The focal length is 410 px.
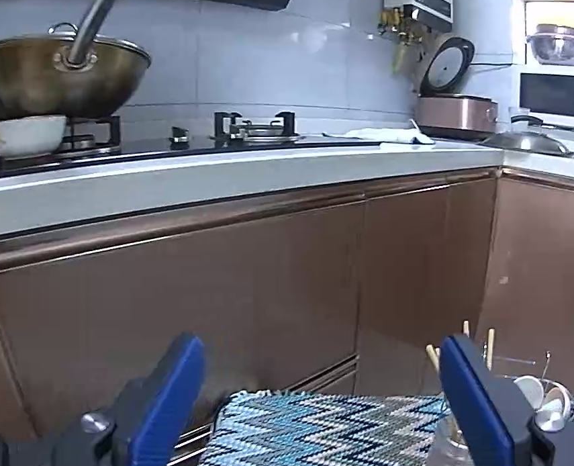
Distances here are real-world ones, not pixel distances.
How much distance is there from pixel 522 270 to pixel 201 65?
1.06m

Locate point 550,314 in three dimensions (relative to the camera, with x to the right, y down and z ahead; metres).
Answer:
(0.740, 0.236, 0.979)

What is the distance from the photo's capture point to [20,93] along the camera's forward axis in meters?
0.47

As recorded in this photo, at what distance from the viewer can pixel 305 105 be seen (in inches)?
50.44

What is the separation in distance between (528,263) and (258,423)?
0.89m

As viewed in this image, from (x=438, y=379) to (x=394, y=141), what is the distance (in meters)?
0.69

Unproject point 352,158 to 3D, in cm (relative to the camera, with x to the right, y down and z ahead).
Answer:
(10.1, -11.6, 62.5)

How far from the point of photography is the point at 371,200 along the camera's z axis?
2.255 feet

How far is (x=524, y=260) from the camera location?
3.362ft

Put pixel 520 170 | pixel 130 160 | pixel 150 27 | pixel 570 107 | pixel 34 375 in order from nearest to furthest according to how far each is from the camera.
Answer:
pixel 34 375
pixel 130 160
pixel 150 27
pixel 520 170
pixel 570 107

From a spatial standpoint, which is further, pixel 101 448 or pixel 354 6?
pixel 354 6

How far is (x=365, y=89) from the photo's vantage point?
1.44 meters

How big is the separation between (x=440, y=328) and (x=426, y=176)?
1.413 ft

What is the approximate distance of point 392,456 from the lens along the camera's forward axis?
0.45 meters

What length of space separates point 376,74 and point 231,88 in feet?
2.12

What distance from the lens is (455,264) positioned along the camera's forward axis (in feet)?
3.18

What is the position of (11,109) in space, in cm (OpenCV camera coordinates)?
(-41.1, -17.7, 48.9)

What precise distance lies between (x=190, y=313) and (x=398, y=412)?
1.034ft

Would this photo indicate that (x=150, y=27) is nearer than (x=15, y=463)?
No

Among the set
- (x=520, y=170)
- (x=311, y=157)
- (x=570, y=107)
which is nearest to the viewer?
(x=311, y=157)

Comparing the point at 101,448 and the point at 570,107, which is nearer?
the point at 101,448

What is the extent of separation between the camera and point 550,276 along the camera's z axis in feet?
3.18

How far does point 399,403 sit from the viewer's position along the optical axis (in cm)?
54.6
